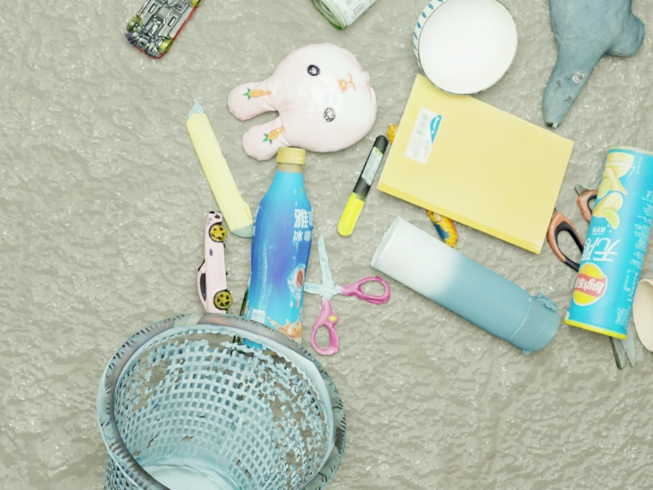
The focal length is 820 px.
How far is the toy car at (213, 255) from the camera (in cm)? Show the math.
Edge pixels: (209, 211), (217, 313)
Actual size parallel to the image plane ≈ 10.9 cm
Size in the image = sqrt((217 - 209)^2 + (313 - 211)^2) = 102 px
Distance from the camera = focal length * actual size / size in the image = 820 * 10.9 / 102 = 87.6 cm
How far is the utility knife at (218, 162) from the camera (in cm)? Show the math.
Edge pixels: (190, 110), (249, 237)
Actual size parallel to the image plane ≈ 15.5 cm
Size in the image = sqrt((249 - 190)^2 + (237 - 110)^2) = 140 px
Distance from the camera = focal length * actual size / size in the image = 820 * 15.5 / 140 = 90.8 cm
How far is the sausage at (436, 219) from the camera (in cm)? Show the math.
Edge pixels: (389, 124), (455, 246)
Actual size parallel to the image plane ≈ 15.9 cm
Size in the image = sqrt((455 - 389)^2 + (246 - 124)^2) = 139 px
Distance from the camera = focal length * actual size / size in the image = 820 * 15.9 / 139 = 93.8 cm
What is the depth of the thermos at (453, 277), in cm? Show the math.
Edge pixels: (382, 239), (555, 335)
Actual size parallel to the image plane ≈ 22.2 cm
Size in the image = sqrt((555 - 382)^2 + (335 - 239)^2) = 198 px
Distance from the camera = focal length * actual size / size in the image = 820 * 22.2 / 198 = 91.9 cm
